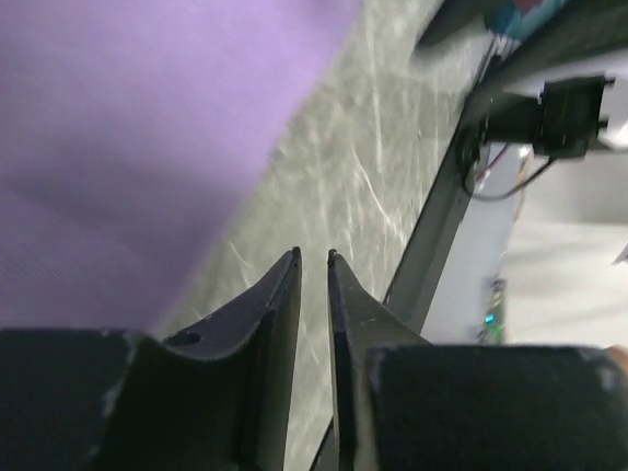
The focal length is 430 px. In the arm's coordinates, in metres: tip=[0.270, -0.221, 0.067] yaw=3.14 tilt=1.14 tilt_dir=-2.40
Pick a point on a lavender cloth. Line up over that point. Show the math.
Lavender cloth: at (149, 70)
Spot straight below the gripper: (205, 237)
Offset right in the picture ≈ -0.024 m
Offset up in the picture ≈ 0.064 m
Picture right, in the arm's axes = (cos(yaw), sin(yaw)) = (cos(3.14), sin(3.14)) = (-1.000, 0.002)
Picture up, in the arm's axes = (-sin(yaw), cos(yaw)) = (-0.002, -1.000)
Move = offset right × picture right + offset up × picture up = -0.024 × (-1.000, 0.002) + 0.064 × (-0.002, -1.000) = (0.024, -0.064) m
Goal = tip + move = (0.270, -0.221) + (0.024, -0.064) = (0.294, -0.285) m
Distance to move = √(0.024² + (-0.064)²) = 0.068 m
Lined up to begin with (within 0.02 m)? 0.068 ≥ 0.02, so no
